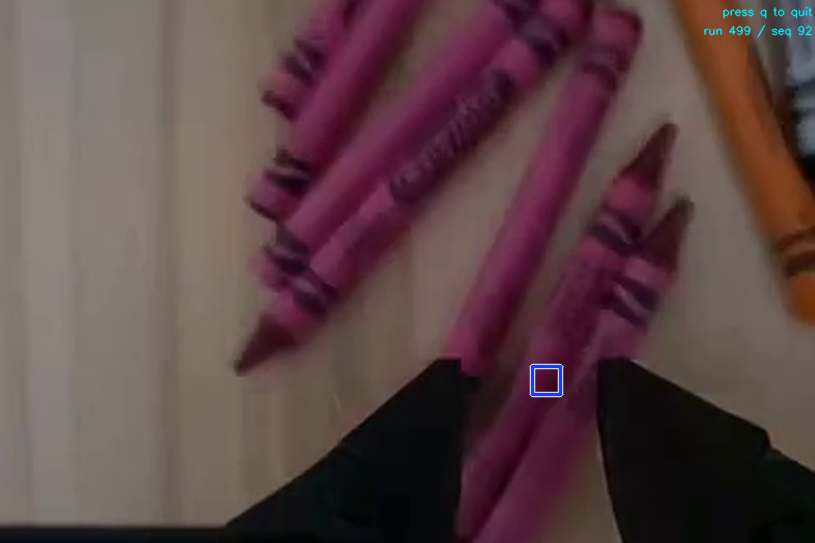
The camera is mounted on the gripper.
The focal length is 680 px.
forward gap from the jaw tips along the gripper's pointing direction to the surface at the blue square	0.2 inches.
